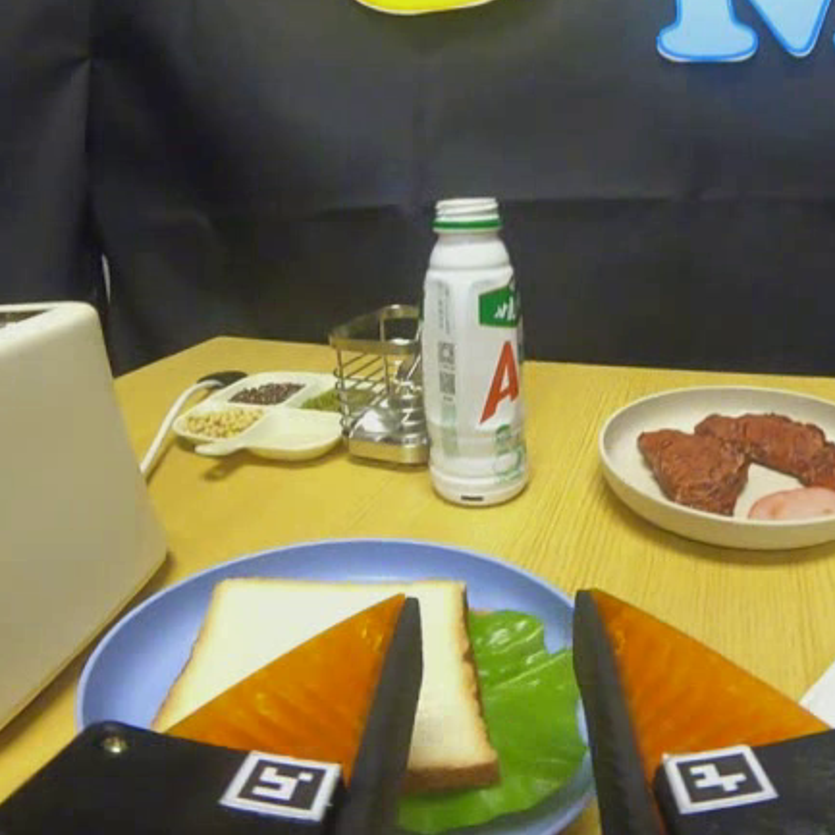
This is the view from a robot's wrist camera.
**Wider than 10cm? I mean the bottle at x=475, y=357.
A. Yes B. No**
B.

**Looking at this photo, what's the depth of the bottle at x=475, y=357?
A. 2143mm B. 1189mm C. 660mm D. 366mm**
D.

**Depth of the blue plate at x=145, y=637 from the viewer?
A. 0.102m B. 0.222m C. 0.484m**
B.

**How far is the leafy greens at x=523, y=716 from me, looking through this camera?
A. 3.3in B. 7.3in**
B.

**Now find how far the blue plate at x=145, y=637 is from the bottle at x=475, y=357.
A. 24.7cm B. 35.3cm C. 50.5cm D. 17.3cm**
A.

